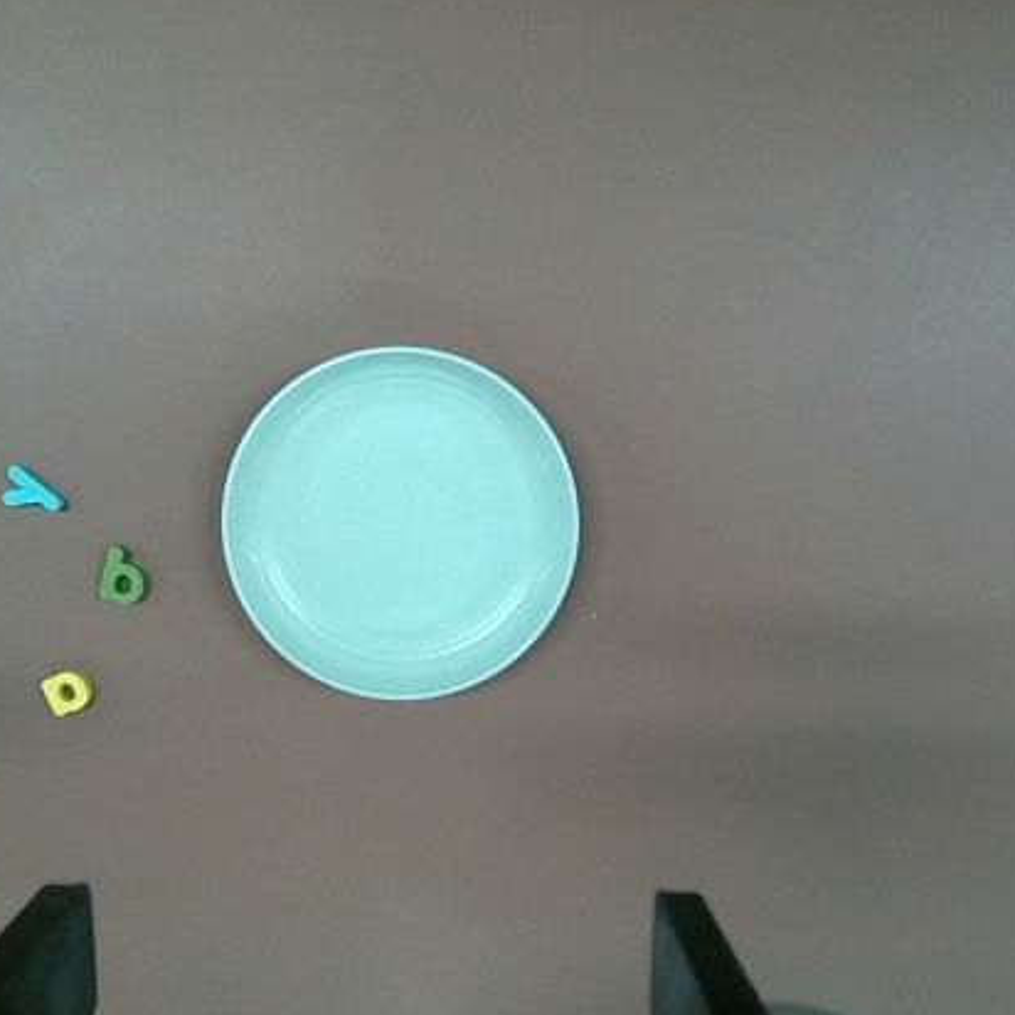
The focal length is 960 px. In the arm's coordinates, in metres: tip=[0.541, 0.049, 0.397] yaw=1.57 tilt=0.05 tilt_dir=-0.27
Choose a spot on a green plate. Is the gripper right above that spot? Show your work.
Green plate: pixel (402, 523)
Where the gripper would land: (428, 554)
Gap right in the image ≈ -0.014 m
Gap up in the image ≈ 0.019 m
Image right, in the arm's axes = (cos(yaw), sin(yaw)) = (cos(1.57), sin(1.57)) = (0.001, 1.000)
Image up, in the arm's axes = (-sin(yaw), cos(yaw)) = (-1.000, 0.001)
Move = gap right · image right + gap up · image up = -0.014 · (0.001, 1.000) + 0.019 · (-1.000, 0.001) = (-0.019, -0.014) m
Target = tip + move = (0.541, 0.049) + (-0.019, -0.014) = (0.522, 0.035) m
Distance to move = √((-0.019)² + (-0.014)²) = 0.024 m
Lined up (within 0.02 m)? 0.024 ≥ 0.02, so no
